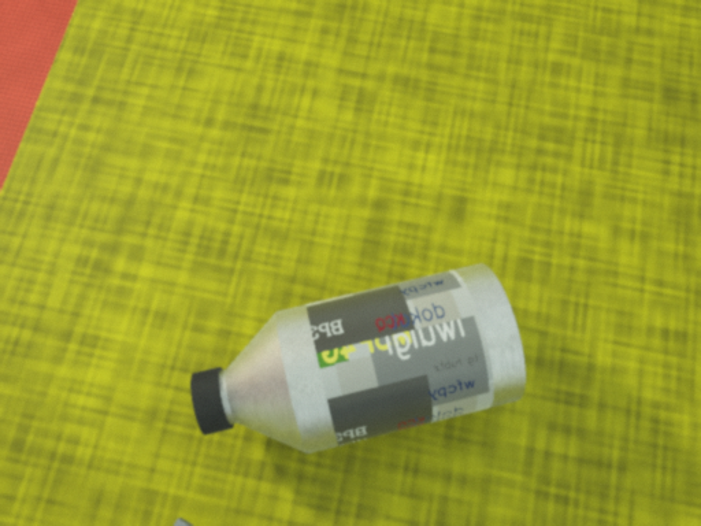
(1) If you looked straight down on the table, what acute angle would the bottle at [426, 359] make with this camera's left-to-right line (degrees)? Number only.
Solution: 14
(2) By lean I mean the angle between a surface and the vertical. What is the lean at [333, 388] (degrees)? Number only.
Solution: 71
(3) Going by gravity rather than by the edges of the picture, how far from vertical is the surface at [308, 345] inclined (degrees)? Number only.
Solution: 75
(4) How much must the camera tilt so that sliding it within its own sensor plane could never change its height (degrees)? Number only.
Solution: 17
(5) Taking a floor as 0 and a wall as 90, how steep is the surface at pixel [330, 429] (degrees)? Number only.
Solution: 53
